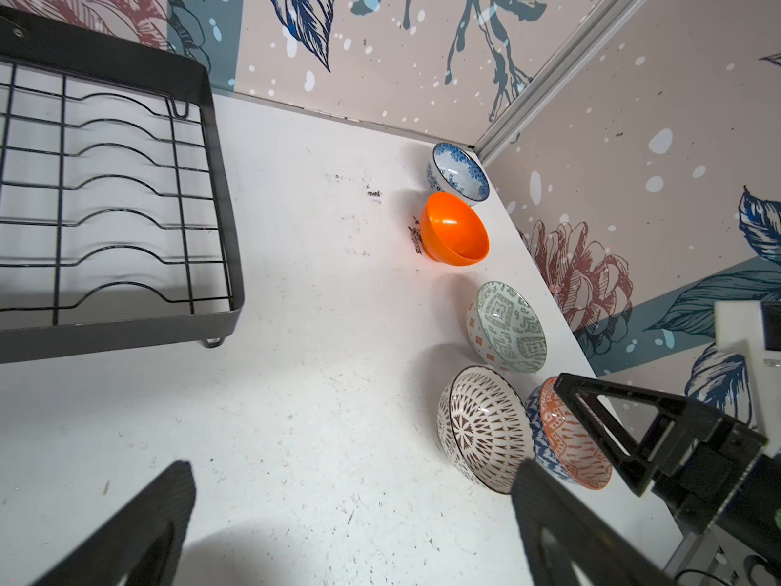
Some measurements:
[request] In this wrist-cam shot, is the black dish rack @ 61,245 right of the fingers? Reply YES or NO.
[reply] NO
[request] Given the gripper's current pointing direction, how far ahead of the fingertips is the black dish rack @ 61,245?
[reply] Roughly 0.196 metres.
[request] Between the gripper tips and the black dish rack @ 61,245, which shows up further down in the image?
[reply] The gripper tips.
